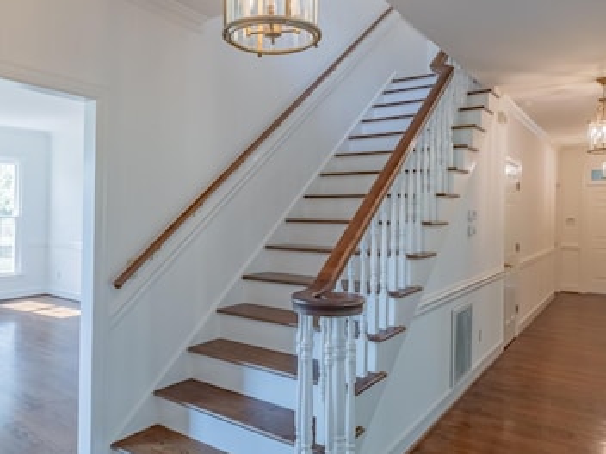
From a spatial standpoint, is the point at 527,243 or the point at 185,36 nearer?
the point at 185,36

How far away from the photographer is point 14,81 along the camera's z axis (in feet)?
6.85

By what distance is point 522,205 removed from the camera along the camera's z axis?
5.86 metres

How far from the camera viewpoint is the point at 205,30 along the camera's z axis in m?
3.04

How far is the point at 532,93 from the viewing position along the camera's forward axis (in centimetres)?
473

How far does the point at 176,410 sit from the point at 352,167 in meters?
2.53

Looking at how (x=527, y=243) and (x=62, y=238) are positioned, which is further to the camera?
(x=62, y=238)

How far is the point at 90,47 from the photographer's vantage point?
7.78ft

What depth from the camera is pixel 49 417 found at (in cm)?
338

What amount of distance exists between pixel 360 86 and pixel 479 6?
220 centimetres

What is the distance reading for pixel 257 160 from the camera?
351 centimetres

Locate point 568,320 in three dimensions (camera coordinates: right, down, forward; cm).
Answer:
(358, 126, 668)

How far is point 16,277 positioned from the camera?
773cm

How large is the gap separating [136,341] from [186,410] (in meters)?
0.47

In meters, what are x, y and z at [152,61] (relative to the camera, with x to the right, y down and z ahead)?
(-0.85, -0.94, 2.69)

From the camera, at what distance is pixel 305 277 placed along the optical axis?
3382 millimetres

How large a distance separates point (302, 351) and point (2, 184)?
749 centimetres

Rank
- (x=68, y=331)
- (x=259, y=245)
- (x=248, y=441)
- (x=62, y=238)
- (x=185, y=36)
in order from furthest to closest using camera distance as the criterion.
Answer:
1. (x=62, y=238)
2. (x=68, y=331)
3. (x=259, y=245)
4. (x=185, y=36)
5. (x=248, y=441)

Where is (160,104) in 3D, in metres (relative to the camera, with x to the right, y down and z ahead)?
(-0.82, -0.71, 2.76)

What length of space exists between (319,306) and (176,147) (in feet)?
5.10

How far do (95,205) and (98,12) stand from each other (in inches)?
38.5

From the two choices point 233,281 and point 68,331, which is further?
point 68,331

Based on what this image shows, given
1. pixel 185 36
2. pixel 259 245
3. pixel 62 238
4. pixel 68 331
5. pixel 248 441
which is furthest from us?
pixel 62 238
